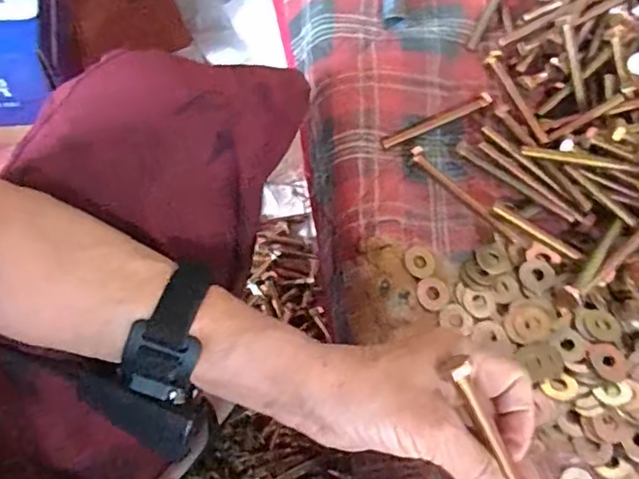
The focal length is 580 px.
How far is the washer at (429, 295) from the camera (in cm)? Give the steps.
Endpoints: (433, 277), (433, 312)
Real size ≈ 2.6 cm
Apparent size = 312 - 277 = 35 px
Distance from the camera = focal length × real size / apparent size = 580 × 2.6 / 35 = 43.1 cm
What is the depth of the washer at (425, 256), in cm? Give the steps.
Endpoints: (420, 246), (420, 279)
Real size ≈ 2.5 cm
Apparent size = 279 - 246 = 33 px
Distance from the camera = focal length × real size / apparent size = 580 × 2.5 / 33 = 43.9 cm
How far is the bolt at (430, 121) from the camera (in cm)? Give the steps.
Endpoints: (382, 145), (490, 96)
Real size ≈ 9.9 cm
Apparent size = √((490 - 382)² + (145 - 96)²) = 119 px
Distance from the camera = focal length × real size / apparent size = 580 × 9.9 / 119 = 48.3 cm
